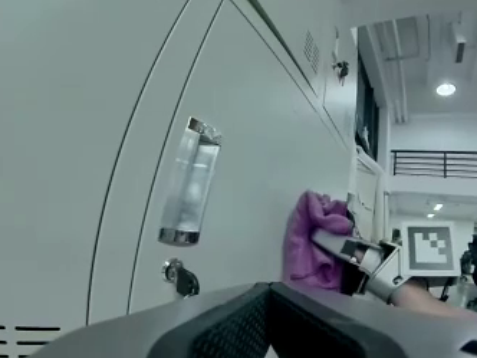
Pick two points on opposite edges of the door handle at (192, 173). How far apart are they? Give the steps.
Real size: about 10.9 cm
Endpoints: (175, 244), (204, 124)
Size in pixels = sqrt((204 - 175)^2 + (244 - 124)^2) = 123 px
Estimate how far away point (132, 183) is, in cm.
14.0
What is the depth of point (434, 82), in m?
4.224
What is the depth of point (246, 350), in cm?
8.1
